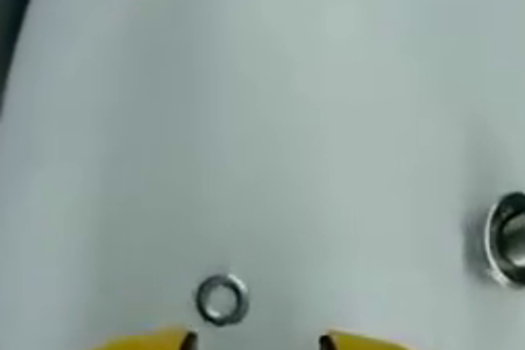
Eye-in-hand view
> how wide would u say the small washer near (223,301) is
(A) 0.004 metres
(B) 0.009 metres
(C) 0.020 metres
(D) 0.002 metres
(C)
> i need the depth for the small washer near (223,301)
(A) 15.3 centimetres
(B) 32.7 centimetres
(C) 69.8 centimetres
(A)
